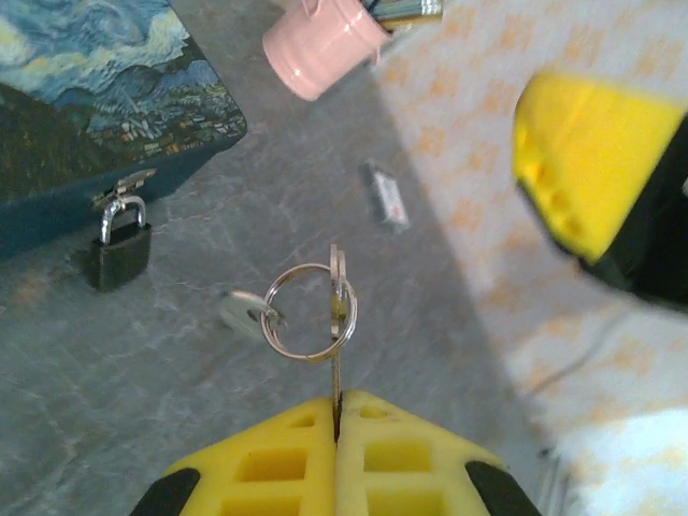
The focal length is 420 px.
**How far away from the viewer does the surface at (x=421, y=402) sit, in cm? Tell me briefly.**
The surface at (x=421, y=402) sits 41.8 cm from the camera.

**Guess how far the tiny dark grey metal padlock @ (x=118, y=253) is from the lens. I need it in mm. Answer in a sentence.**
The z-distance from the camera to the tiny dark grey metal padlock @ (x=118, y=253) is 208 mm.

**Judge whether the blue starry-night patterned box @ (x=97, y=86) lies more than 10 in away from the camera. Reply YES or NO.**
NO

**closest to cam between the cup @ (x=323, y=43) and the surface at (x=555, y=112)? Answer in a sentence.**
Between the surface at (x=555, y=112) and the cup @ (x=323, y=43), the nearer to the camera turns out to be the surface at (x=555, y=112).

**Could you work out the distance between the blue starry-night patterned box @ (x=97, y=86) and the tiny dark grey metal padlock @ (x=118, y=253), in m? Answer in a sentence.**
The estimated distance from the tiny dark grey metal padlock @ (x=118, y=253) to the blue starry-night patterned box @ (x=97, y=86) is 0.077 m.

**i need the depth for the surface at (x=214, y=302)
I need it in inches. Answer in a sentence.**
The z-distance from the camera to the surface at (x=214, y=302) is 10.7 in.

